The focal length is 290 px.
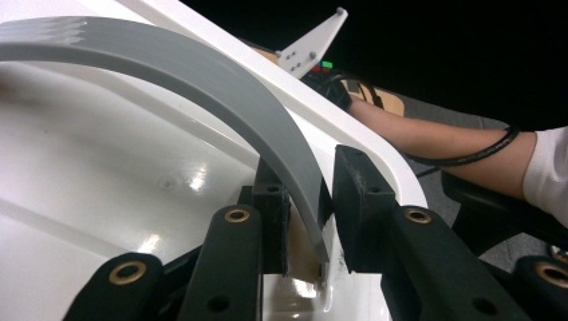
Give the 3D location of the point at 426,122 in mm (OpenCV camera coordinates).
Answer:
(181, -49, 368)

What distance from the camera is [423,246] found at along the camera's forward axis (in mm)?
62

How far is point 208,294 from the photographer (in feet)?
0.17

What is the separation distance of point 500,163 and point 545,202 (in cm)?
7.6

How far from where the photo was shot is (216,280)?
0.05m

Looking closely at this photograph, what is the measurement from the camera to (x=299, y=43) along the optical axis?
317mm

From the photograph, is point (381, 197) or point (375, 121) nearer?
point (381, 197)

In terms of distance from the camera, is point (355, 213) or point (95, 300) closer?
point (95, 300)

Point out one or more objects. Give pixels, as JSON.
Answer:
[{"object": "handle", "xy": [221, 87]}]

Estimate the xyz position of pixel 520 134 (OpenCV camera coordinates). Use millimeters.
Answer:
(311, -35, 380)

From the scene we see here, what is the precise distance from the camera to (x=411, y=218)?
0.07 metres

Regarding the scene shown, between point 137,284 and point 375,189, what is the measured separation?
2.33 inches

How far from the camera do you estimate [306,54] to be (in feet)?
0.98

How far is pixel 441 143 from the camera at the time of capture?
366 millimetres

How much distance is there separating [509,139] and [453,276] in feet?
1.35

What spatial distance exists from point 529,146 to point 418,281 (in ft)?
1.39

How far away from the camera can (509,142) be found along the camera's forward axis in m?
0.37

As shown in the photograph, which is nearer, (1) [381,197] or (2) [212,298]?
(2) [212,298]
